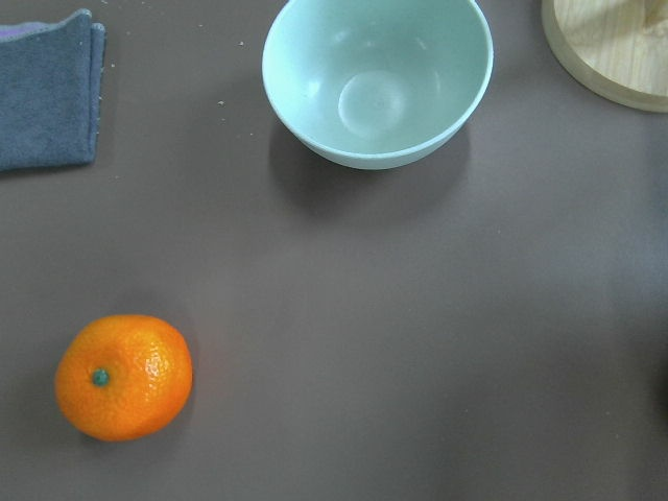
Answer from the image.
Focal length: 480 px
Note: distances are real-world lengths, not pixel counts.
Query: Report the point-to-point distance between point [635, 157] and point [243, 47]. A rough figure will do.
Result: 281 mm.
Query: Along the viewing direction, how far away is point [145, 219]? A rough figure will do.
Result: 335 mm.
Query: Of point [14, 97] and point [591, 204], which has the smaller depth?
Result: Point [591, 204].
